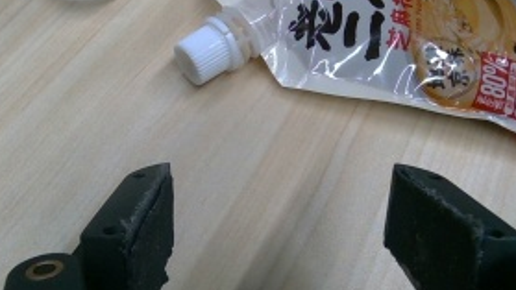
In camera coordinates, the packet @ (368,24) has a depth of 15.4 centimetres.
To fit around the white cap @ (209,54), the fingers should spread 2.3 centimetres.
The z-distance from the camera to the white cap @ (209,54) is 14.5 centimetres.
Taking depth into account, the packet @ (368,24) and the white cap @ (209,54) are 6.2 centimetres apart.
